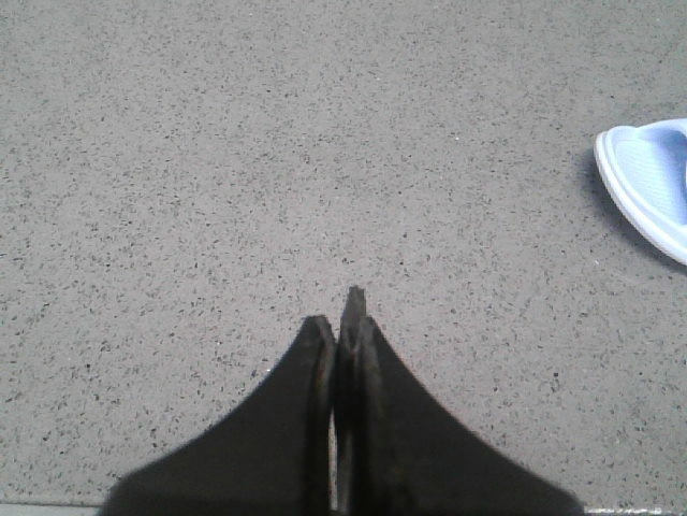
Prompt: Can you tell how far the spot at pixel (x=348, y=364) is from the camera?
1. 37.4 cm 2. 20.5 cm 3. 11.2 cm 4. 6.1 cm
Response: 3

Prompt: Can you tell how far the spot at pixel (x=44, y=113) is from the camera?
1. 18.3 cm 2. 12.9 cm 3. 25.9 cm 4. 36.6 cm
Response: 4

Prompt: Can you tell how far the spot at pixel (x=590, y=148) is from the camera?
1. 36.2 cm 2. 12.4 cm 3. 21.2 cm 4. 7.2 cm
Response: 1

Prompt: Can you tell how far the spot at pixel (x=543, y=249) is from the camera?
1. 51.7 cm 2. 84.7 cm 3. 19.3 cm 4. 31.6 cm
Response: 4

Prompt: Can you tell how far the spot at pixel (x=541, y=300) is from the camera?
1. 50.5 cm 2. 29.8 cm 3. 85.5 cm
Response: 2

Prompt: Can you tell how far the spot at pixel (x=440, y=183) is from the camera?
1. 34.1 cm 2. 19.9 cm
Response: 1

